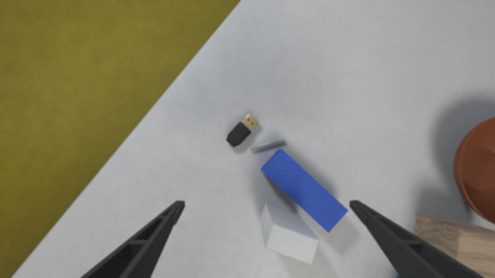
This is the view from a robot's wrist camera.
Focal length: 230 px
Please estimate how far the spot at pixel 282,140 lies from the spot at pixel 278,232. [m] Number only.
0.09
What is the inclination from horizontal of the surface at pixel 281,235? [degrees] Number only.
0
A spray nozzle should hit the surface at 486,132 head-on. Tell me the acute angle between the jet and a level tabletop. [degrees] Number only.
49
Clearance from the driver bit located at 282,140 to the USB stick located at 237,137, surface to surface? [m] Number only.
0.01
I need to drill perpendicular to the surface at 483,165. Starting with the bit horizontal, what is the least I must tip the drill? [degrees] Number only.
90
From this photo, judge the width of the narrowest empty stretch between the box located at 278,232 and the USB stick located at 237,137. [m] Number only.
0.06
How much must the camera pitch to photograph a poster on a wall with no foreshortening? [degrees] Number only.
86
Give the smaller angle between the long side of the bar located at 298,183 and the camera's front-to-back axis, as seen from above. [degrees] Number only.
51
